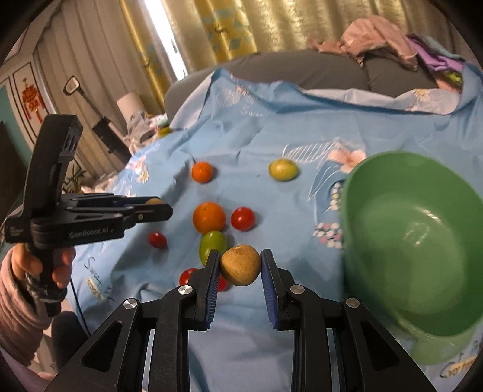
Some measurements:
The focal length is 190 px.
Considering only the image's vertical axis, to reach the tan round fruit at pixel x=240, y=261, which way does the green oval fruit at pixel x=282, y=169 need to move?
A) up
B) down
B)

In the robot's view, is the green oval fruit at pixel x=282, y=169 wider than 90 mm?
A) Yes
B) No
B)

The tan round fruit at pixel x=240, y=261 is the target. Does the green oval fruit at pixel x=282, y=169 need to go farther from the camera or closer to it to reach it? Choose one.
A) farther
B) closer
B)

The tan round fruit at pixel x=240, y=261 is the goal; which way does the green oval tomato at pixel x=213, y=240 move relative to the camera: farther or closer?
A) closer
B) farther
A)

